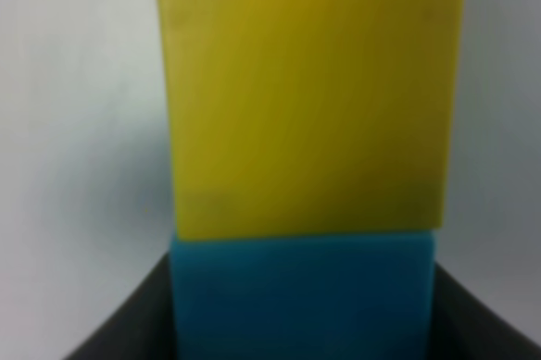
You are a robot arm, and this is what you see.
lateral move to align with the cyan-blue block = 0.003 m right
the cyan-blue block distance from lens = 0.098 m
